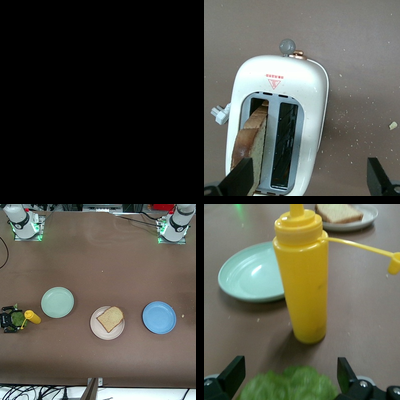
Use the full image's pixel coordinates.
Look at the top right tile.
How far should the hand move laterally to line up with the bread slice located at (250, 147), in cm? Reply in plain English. Close to 7.1 cm to the left.
